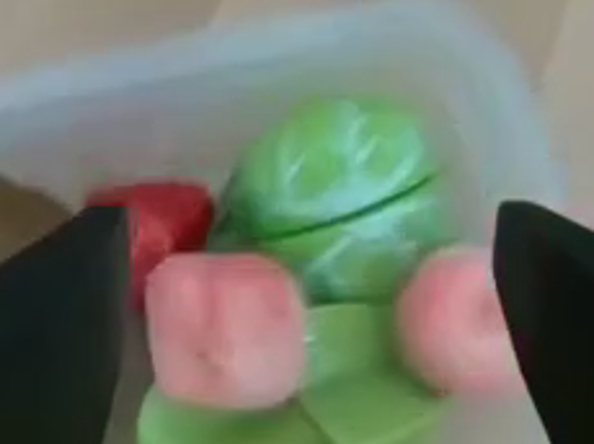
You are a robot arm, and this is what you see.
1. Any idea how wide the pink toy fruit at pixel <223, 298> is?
3.0 cm wide.
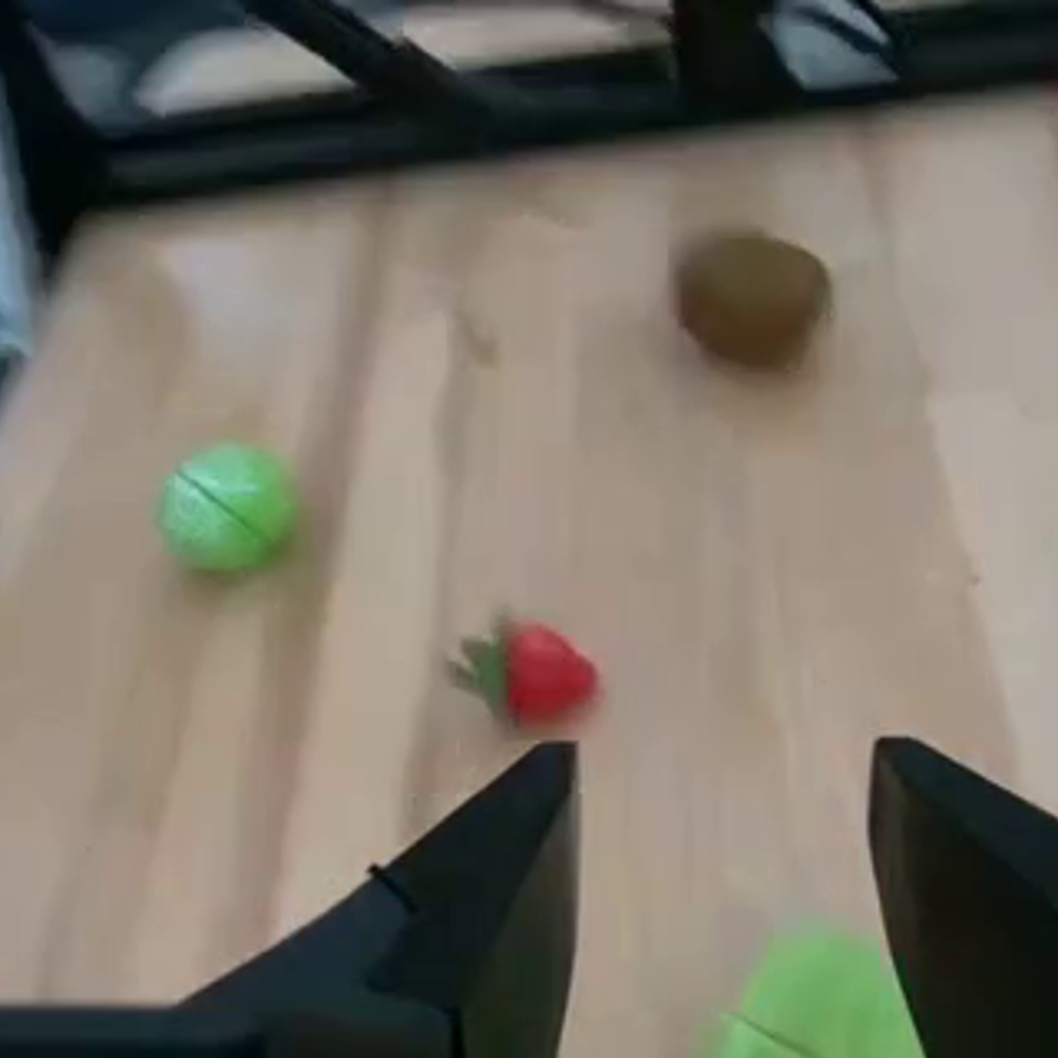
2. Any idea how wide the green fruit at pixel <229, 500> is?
4.9 cm wide.
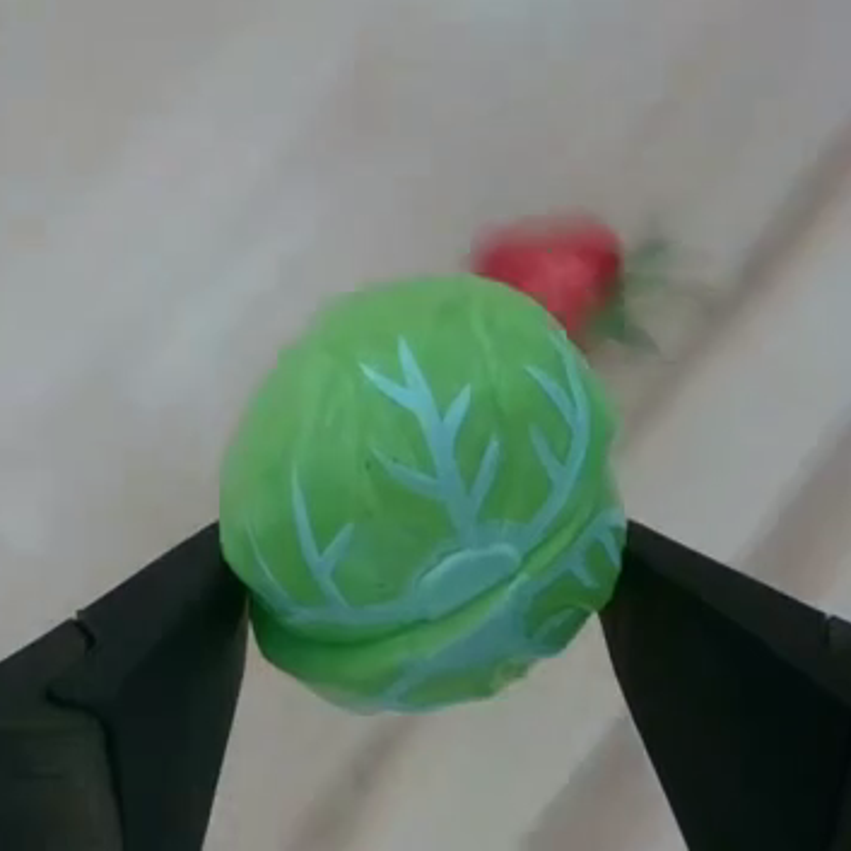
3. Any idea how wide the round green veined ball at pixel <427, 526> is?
4.3 cm wide.
